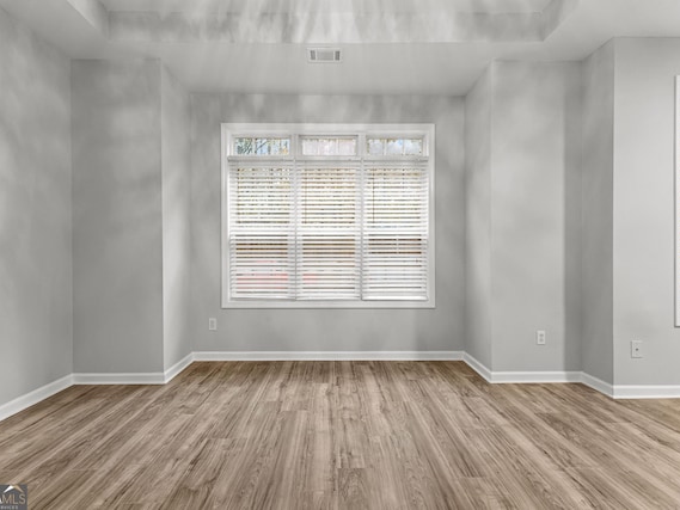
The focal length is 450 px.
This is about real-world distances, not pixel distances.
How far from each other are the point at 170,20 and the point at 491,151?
2.99 metres

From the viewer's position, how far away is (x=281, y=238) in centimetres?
505

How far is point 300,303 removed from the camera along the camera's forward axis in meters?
4.98

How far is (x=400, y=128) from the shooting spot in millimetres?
4995

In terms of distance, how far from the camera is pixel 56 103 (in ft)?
12.6

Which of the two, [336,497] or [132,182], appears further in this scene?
[132,182]

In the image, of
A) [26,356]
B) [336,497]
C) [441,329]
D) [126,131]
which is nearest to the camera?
[336,497]

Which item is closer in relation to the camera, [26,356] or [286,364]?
[26,356]

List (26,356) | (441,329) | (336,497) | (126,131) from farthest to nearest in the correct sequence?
(441,329), (126,131), (26,356), (336,497)

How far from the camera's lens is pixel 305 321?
16.3 feet

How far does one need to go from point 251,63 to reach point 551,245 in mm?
3196

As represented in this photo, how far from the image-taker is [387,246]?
5083 millimetres

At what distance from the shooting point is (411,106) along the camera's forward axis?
16.3 feet

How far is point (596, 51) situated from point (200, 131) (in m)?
3.90

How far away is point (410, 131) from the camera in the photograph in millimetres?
5020

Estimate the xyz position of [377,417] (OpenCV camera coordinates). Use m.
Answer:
(0.26, 1.16, 3.24)

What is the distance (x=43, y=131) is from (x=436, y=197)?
376cm

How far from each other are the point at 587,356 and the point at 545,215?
131 centimetres

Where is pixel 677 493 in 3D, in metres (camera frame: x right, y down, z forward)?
(1.63, 1.16, 2.21)

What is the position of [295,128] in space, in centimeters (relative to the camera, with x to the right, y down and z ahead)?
(-48, -138, 495)

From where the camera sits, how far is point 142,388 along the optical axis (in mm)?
3936

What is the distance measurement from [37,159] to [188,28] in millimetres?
1615

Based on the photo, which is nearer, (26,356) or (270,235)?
(26,356)
